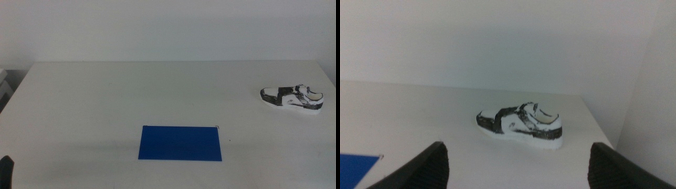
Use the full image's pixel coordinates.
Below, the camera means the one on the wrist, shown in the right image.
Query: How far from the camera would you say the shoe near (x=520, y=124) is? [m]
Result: That's 0.422 meters.
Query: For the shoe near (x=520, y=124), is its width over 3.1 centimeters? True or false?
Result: True
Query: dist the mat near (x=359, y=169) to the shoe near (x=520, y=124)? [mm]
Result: About 261 millimeters, straight-line.
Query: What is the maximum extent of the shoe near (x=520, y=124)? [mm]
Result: I make the shoe near (x=520, y=124) about 164 millimeters.
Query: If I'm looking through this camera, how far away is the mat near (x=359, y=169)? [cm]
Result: Looks like 35.3 centimeters.
